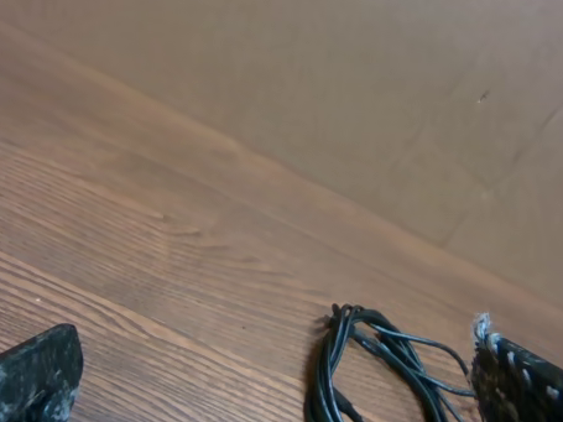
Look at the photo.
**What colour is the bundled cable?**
Black

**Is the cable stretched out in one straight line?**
No, it's looped into a bundle.

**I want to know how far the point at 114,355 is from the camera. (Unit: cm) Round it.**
26 cm

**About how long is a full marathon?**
About 42.2 kilometres

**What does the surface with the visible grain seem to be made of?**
Wood, or a wood-look material

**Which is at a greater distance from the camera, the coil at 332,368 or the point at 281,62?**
the point at 281,62

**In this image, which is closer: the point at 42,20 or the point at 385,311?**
the point at 385,311

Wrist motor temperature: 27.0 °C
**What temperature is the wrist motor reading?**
27.0 °C

